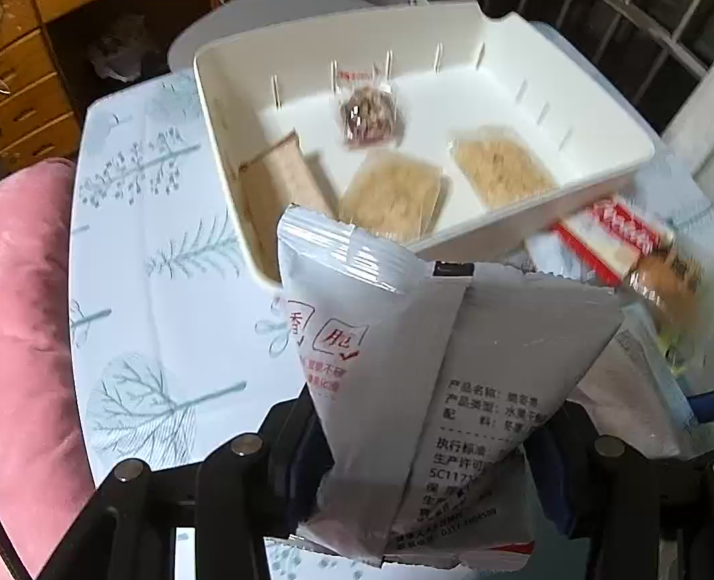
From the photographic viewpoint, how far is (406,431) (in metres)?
0.081

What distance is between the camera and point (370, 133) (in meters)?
0.339

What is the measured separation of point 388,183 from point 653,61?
1.922 feet

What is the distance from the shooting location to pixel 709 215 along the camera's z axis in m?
0.343

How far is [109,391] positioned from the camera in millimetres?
253

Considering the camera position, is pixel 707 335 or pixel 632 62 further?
pixel 632 62

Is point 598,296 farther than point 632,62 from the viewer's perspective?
No

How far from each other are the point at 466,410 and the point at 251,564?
2.05 inches

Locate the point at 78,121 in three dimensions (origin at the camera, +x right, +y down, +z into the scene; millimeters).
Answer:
(-898, -490, 1001)

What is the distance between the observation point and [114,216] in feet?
1.036

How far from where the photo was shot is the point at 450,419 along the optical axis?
8.1cm

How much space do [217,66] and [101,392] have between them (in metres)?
0.272

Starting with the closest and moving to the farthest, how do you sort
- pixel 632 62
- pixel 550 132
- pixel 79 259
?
1. pixel 79 259
2. pixel 550 132
3. pixel 632 62

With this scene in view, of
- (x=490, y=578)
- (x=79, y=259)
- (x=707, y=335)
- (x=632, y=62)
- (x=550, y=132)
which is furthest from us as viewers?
(x=632, y=62)

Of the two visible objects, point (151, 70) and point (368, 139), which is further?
point (151, 70)

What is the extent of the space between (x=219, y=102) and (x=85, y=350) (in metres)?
0.235

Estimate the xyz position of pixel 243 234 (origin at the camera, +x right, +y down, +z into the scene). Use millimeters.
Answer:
(-60, -28, 209)

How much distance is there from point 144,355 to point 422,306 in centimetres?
25.2

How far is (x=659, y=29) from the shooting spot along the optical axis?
17.30 inches

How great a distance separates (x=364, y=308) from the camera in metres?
0.084

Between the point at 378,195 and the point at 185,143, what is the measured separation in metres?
0.202

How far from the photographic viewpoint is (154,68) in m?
1.254

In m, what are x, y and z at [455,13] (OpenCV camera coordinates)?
(0.091, -0.281, 0.343)
